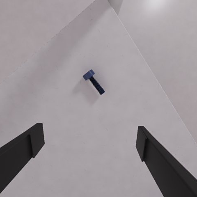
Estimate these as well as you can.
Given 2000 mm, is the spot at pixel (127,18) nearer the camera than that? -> yep
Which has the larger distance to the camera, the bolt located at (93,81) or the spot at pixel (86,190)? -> the spot at pixel (86,190)
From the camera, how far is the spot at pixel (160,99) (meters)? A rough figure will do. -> 0.41 m
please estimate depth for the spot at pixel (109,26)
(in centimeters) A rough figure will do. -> 36 cm
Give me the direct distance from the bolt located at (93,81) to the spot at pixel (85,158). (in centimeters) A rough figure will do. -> 32 cm
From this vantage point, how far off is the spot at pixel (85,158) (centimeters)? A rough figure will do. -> 48 cm
